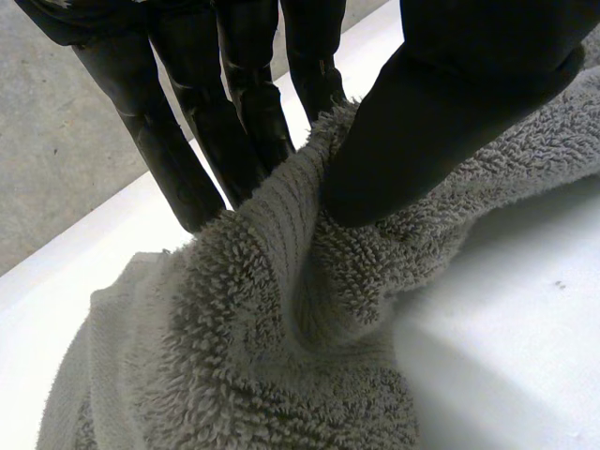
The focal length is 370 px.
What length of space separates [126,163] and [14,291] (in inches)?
9.52

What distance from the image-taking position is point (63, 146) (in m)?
0.545

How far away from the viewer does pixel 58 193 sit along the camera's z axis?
55.7cm

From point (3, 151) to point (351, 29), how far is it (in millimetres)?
639

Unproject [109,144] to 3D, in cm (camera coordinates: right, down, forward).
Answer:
(-30.3, -13.2, 57.7)

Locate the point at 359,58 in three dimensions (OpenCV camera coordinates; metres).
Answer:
(0.087, -0.251, 0.541)

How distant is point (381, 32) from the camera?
0.607 metres

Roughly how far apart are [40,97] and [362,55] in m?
0.467

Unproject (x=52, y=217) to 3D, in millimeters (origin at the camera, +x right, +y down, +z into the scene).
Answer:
(-382, -16, 562)

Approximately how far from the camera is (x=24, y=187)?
53.3 cm

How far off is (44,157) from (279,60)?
1.407 ft

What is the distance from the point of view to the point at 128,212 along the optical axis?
19.79 inches

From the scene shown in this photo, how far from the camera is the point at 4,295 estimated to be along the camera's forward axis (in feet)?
1.526

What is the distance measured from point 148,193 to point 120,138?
0.128 m

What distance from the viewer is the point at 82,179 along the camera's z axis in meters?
0.569

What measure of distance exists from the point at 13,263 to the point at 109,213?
0.555 ft

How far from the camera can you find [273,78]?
69.3 centimetres

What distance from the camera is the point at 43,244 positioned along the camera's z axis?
56.1 cm
